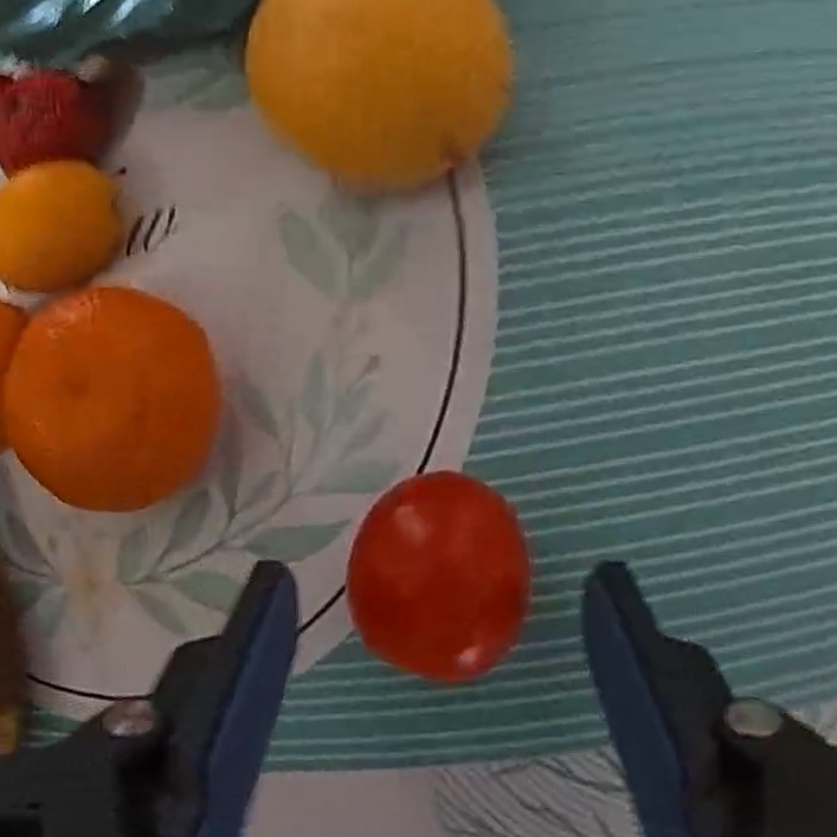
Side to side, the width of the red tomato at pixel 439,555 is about three centimetres.
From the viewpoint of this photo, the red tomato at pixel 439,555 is twelve centimetres away.
